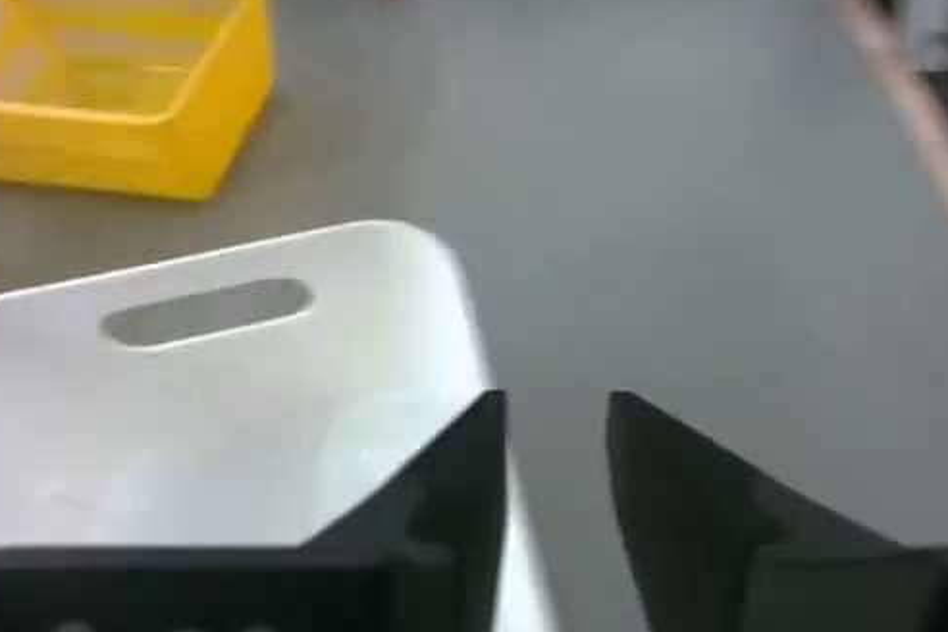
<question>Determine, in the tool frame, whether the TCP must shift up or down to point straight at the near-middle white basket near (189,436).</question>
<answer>Down.</answer>
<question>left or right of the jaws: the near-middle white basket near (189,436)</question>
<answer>left</answer>
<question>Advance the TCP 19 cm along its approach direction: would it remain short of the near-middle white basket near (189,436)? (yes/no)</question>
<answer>No.</answer>
